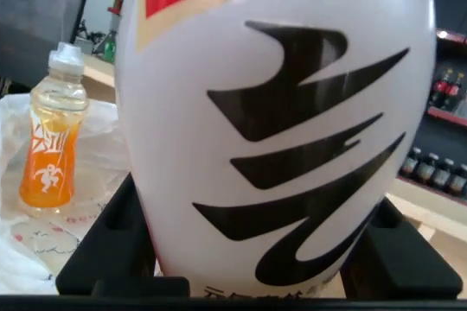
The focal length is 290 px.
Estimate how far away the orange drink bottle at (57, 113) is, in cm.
38.5
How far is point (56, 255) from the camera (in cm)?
34.1
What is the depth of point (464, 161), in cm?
161.6
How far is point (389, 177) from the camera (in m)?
0.07
